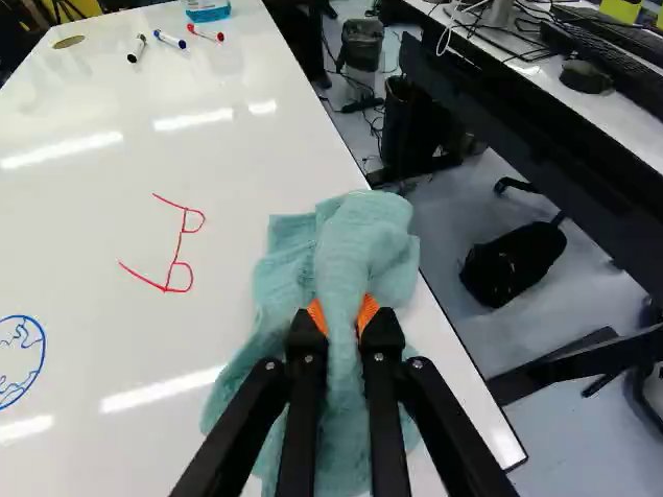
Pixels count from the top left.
[request] What's the distance between the green towel @ [363, 243] and the spot at pixel [265, 56]?
[reply] about 53.9 centimeters
[request] What's the distance between the spot at pixel [306, 38] and the spot at pixel [526, 95]?
[reply] about 199.3 centimeters
[request] What's the distance between the spot at pixel [566, 266] and the spot at pixel [296, 151]?
[reply] about 138.8 centimeters
[request] What's the distance between the spot at pixel [555, 233] and the spot at pixel [314, 65]?
[reply] about 206.1 centimeters
[request] distance from camera to the spot at pixel [555, 233]?
[reply] about 91.5 centimeters
